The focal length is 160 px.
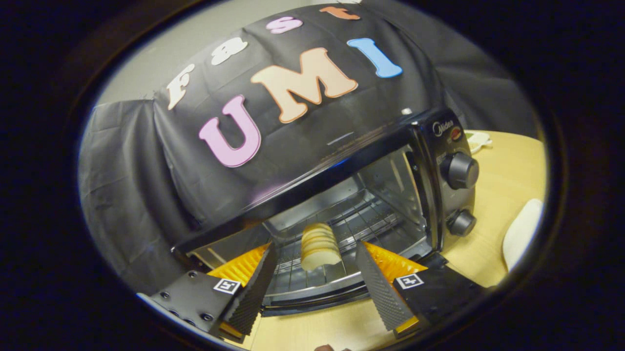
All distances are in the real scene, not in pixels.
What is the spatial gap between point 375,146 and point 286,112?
0.576 metres

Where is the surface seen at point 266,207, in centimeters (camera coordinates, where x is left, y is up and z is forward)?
(3.7, -2.2, 11.3)

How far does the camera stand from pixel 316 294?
171mm

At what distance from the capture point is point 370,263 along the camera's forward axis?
0.099 m

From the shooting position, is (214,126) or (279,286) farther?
(214,126)

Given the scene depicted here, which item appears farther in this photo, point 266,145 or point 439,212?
point 266,145

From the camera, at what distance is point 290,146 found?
62.5 centimetres

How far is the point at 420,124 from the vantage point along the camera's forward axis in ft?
0.323

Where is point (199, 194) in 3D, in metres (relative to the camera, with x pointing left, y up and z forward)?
(0.639, -0.078, 0.702)

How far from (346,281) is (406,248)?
0.319ft

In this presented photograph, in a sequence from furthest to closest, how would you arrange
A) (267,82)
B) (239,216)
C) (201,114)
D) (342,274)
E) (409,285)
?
(201,114)
(267,82)
(342,274)
(239,216)
(409,285)

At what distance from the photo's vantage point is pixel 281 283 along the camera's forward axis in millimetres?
206

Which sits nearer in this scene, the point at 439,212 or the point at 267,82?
the point at 439,212

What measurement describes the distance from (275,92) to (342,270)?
0.701 m

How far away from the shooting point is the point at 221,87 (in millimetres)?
541

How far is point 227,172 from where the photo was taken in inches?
26.27

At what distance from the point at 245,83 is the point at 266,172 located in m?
0.493

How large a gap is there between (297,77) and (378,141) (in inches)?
25.02

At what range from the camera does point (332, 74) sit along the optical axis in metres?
0.514

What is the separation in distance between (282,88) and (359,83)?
12.43 inches

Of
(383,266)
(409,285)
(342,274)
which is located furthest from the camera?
(342,274)

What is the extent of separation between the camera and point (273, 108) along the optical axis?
0.573 metres

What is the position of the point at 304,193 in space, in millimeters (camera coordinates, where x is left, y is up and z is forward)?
(8, -10, 113)
